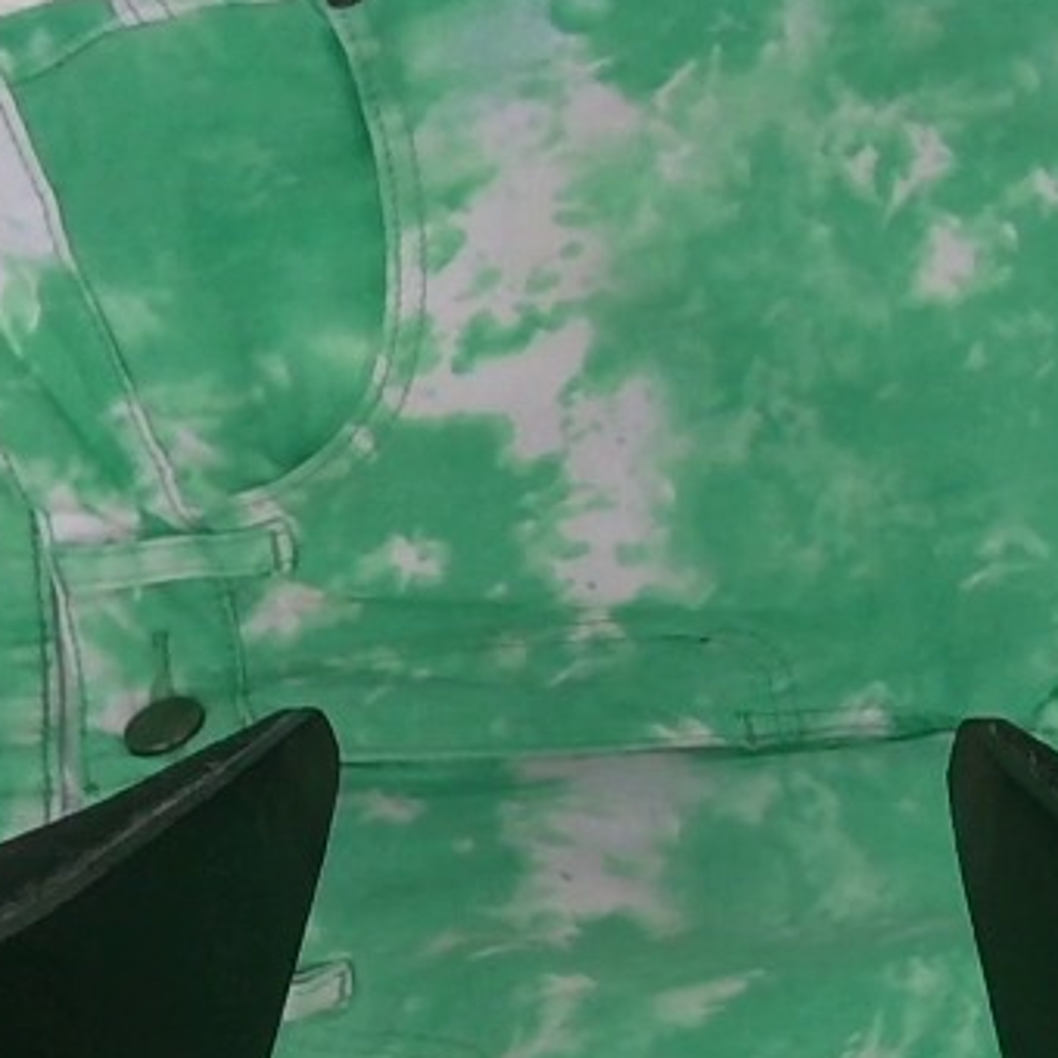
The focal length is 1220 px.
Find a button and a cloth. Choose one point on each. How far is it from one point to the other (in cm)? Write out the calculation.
Button: pixel (163, 726), depth ~ 28.8 cm
Cloth: pixel (655, 368), depth ~ 30.1 cm
Offset across the image ~ 14.6 cm
Depth offset = 30.1 - 28.8 = 1.3 cm
Straight-line distance = sqrt(offset across the image**2 + depth offset**2) = sqrt(14.6**2 + 1.3**2) = 14.7 cm
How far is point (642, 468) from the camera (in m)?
0.306
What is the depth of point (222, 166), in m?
0.266
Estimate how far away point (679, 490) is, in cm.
31.0
